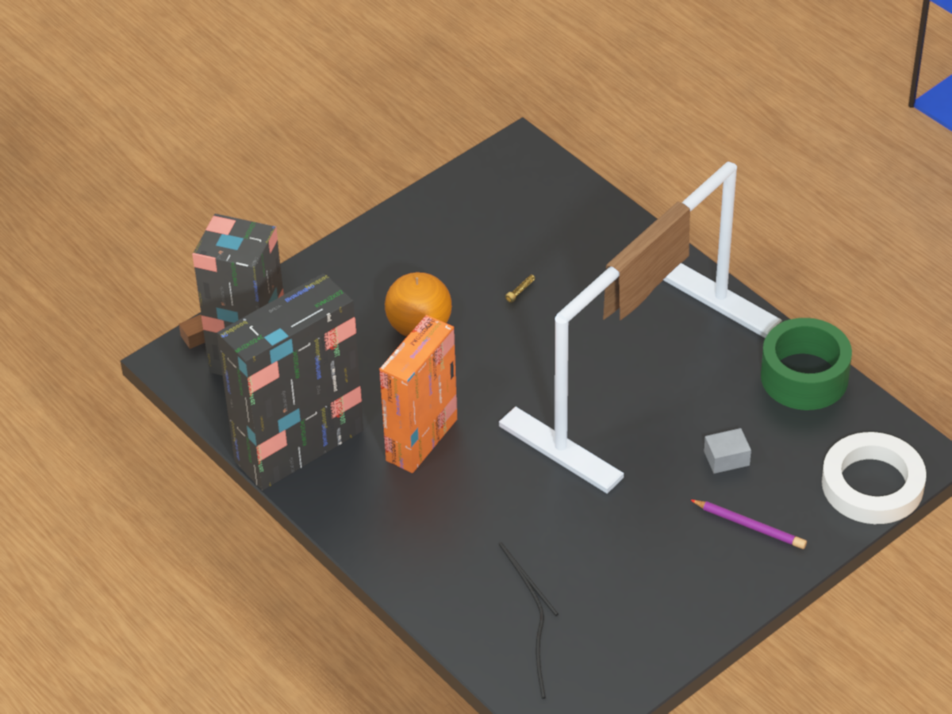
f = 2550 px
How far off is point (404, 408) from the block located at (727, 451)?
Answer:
~1.2 feet
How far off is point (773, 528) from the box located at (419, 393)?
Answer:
~1.4 feet
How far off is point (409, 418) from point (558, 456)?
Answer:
~0.6 feet
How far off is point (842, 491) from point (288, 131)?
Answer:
~5.5 feet
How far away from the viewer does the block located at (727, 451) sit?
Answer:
~9.5 feet
